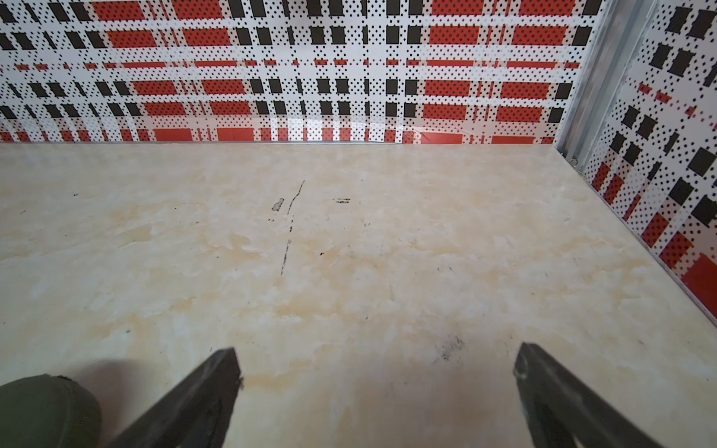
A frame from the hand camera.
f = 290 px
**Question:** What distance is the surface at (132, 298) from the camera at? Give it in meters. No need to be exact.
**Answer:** about 0.27 meters

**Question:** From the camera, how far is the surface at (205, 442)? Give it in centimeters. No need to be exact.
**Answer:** about 9 centimeters

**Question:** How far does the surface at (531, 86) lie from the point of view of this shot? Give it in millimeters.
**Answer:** about 411 millimeters

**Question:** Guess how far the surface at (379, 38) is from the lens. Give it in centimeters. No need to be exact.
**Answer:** about 41 centimeters

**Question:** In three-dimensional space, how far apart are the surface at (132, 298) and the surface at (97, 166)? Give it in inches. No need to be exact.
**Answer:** about 12 inches

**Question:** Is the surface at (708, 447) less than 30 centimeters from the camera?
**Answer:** yes

